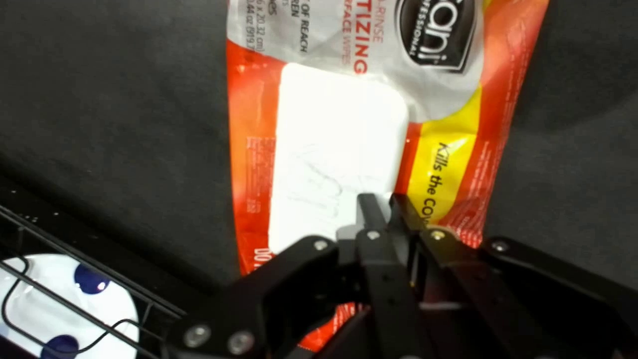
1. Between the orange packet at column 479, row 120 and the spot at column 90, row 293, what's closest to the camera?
It's the orange packet at column 479, row 120.
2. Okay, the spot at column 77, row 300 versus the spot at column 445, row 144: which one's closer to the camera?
The spot at column 445, row 144 is closest.
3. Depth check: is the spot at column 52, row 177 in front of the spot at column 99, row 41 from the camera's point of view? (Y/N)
N.
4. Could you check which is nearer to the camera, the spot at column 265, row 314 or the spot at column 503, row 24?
The spot at column 265, row 314 is closer.
